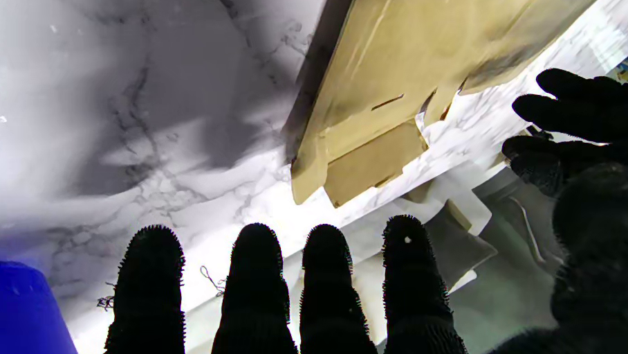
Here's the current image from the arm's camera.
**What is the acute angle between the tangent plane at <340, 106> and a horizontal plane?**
approx. 9 deg

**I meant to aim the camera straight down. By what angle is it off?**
approx. 72 deg

